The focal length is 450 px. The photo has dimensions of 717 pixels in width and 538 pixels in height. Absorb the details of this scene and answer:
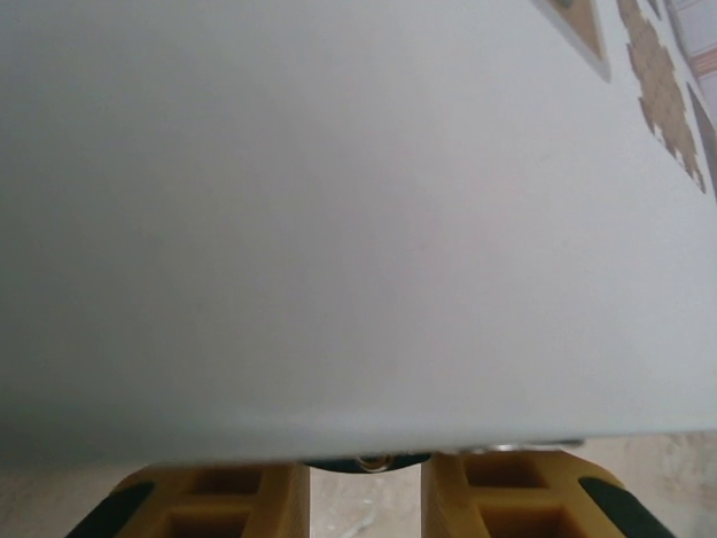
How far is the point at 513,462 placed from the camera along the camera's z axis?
67 millimetres

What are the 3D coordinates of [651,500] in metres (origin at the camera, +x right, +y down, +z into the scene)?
(0.203, 0.161, 0.309)

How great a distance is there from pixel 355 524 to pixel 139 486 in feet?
0.336

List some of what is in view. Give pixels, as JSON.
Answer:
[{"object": "board", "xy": [338, 221]}, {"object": "dark padlock", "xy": [371, 461]}]

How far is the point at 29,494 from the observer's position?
0.091 metres

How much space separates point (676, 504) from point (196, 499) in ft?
1.359

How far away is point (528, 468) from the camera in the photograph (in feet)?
0.211

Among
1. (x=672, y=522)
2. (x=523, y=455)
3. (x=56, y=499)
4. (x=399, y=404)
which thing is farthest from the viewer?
(x=672, y=522)

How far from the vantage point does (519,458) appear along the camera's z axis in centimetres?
6.8

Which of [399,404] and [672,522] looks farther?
[672,522]

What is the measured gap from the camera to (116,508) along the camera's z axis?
56 millimetres

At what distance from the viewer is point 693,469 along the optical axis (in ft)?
1.246

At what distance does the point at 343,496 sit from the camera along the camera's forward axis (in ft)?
0.463

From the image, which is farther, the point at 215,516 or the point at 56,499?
the point at 56,499

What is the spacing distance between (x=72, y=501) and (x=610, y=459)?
291 mm

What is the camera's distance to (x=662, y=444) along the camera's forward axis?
340 millimetres

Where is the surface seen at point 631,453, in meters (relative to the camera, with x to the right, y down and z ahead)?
(0.183, 0.124, 0.299)
